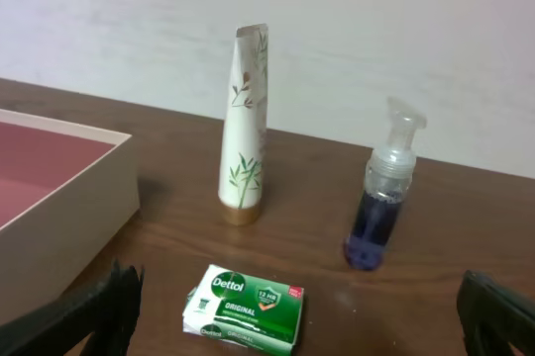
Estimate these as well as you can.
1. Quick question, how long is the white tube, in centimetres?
Looks like 20.9 centimetres.
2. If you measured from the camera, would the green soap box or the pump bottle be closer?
Pretty sure it's the green soap box.
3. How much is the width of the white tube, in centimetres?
4.1 centimetres wide.
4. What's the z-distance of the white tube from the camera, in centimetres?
31.0 centimetres, roughly.
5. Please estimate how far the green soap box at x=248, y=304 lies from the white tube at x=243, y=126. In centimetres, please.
Roughly 16.1 centimetres in a straight line.
